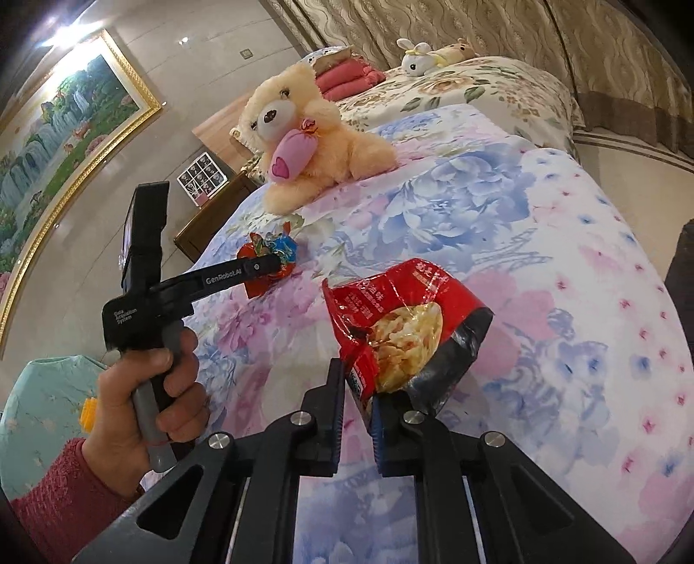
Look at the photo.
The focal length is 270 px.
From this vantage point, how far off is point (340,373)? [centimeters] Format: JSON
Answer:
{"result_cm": 10.6}
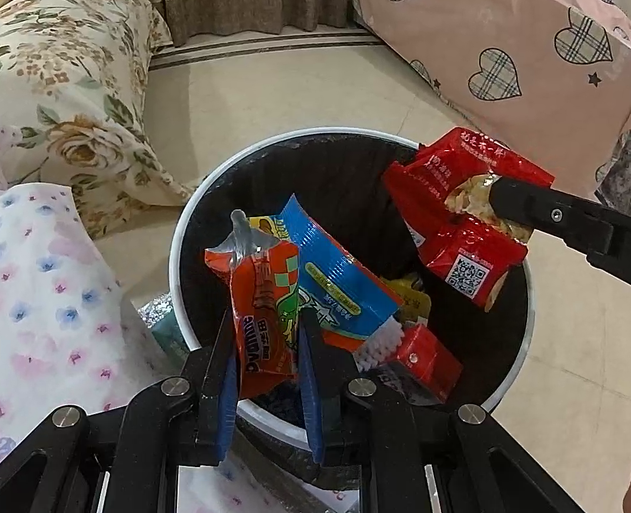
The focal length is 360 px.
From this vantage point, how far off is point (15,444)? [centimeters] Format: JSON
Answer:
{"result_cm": 12.5}
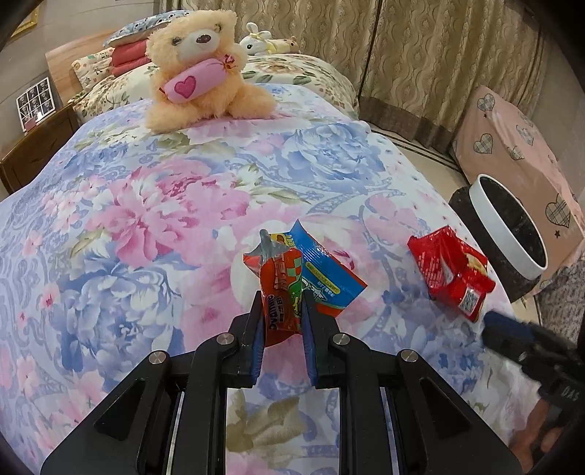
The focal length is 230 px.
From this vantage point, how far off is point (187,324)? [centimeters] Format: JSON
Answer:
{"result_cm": 12.8}
